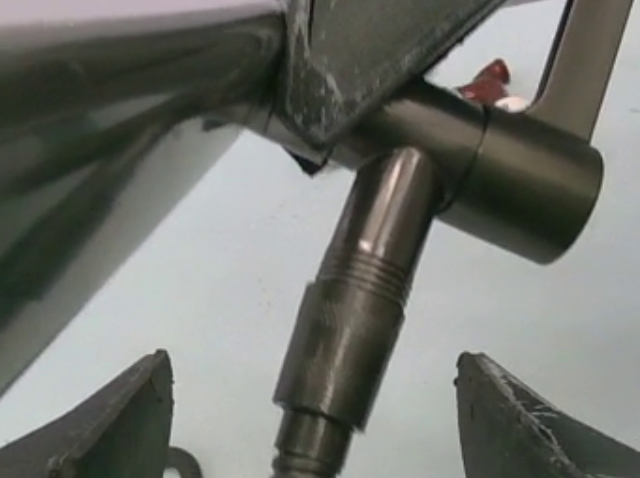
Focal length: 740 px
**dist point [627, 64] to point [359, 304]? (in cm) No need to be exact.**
Somewhere around 45 cm.

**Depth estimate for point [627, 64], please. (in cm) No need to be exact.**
I'd say 51 cm.

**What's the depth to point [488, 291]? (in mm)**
I'd estimate 440 mm.

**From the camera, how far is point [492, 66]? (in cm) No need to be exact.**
Approximately 57 cm.

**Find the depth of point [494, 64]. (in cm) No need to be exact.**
Looks like 57 cm.

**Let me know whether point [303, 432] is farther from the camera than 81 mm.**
Yes.

